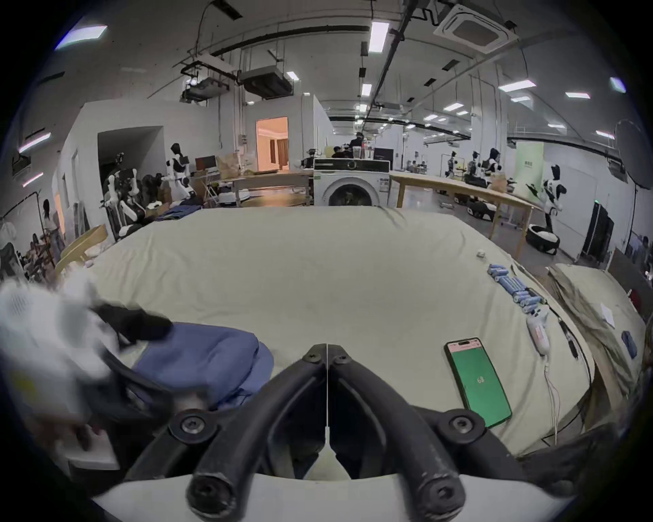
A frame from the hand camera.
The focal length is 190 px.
What distance separates pixel (x=291, y=135) from the camera (cm)? Number only.
532
What distance separates pixel (x=298, y=317) from the camera (cm)? Number only.
34
What distance separates pixel (x=455, y=177) from the camera (cm)? Number only.
490
What distance separates pixel (x=364, y=251) from the camera (cm)? Number only.
56
